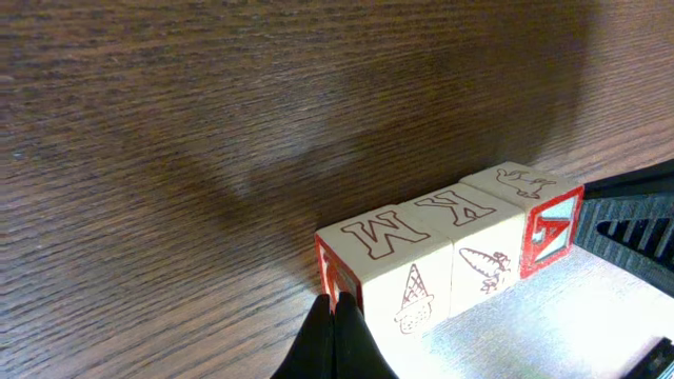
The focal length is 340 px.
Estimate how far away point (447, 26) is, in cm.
11.0
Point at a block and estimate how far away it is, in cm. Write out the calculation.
Pixel: (541, 193)
Endpoints: (507, 162), (566, 254)
Size in pixels = sqrt((566 - 507)^2 + (254 - 162)^2) = 109 px
Physical size: about 4.1 cm
Distance from the camera = focal length * physical size / size in pixels = 340 * 4.1 / 109 = 12.8 cm
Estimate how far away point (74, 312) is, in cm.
8.2
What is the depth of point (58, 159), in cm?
7.1
